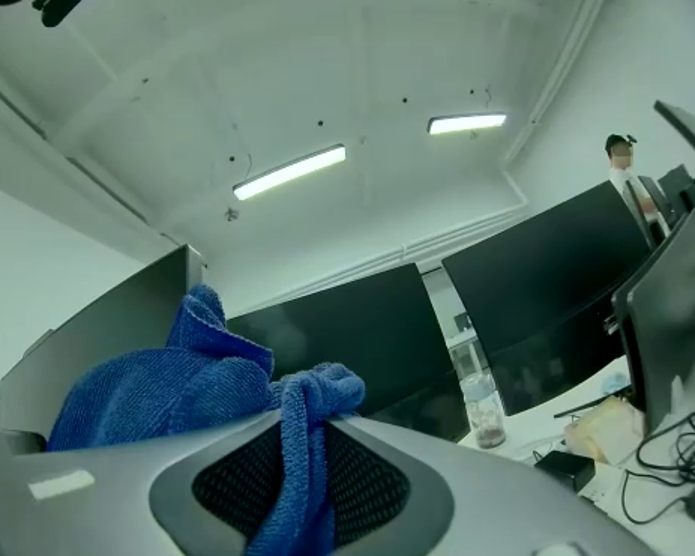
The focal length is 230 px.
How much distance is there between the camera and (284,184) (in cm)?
288.8

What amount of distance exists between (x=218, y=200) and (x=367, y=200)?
7.071ft

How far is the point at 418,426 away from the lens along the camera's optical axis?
14.08 inches

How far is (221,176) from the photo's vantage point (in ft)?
7.949

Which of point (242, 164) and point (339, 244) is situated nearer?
point (242, 164)

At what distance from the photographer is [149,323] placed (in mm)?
102

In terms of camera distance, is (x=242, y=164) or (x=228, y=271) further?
(x=228, y=271)

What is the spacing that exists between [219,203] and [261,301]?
147.0 centimetres

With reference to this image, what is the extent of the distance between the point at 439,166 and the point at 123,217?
14.548ft

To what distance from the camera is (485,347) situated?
0.438m

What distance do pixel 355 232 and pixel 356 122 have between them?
4.825 ft

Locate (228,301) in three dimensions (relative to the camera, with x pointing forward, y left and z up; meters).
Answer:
(3.164, 1.812, -0.336)

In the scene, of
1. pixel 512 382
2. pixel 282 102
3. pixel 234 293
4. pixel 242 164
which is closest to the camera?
pixel 512 382

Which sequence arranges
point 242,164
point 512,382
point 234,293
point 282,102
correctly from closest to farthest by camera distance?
point 512,382
point 282,102
point 242,164
point 234,293

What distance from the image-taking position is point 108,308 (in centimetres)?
11.2

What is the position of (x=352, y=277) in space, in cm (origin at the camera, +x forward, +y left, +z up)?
(305.0, -6.1, 1.2)

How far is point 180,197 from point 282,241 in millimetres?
1585

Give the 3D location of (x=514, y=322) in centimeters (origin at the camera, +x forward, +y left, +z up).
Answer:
(43.3, -35.6, -8.5)

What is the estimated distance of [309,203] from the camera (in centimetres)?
333.3

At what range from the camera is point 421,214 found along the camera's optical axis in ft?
11.130

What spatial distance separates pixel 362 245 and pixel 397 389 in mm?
2995

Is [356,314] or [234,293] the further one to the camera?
[234,293]

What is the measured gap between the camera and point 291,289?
2.986m
